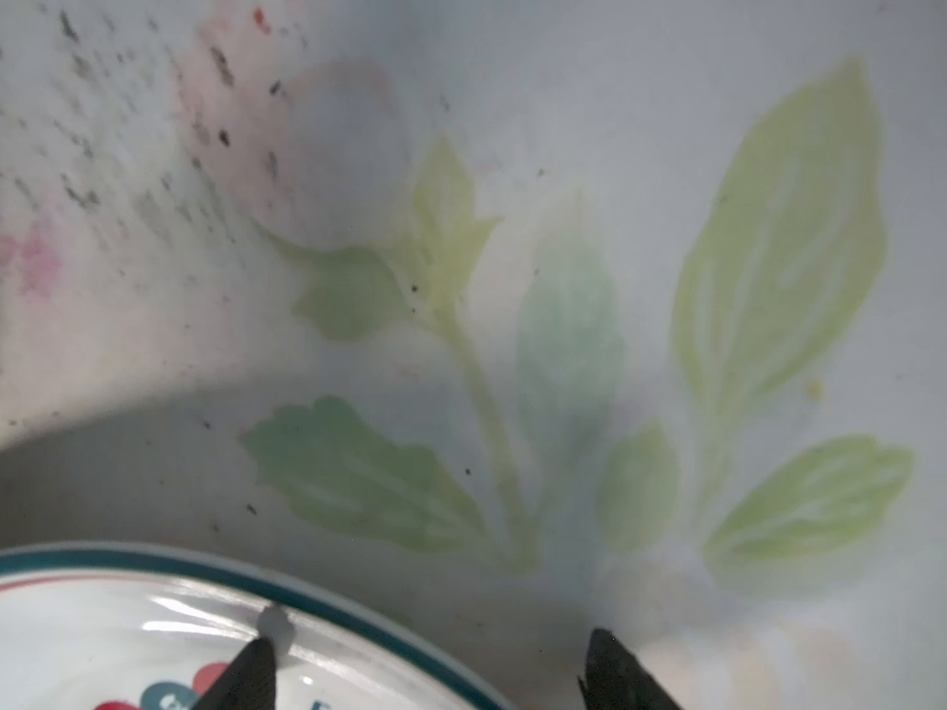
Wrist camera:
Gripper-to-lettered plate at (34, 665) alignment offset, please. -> 3.3 inches to the left, 0.1 inches down
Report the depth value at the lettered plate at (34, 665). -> 3.8 inches
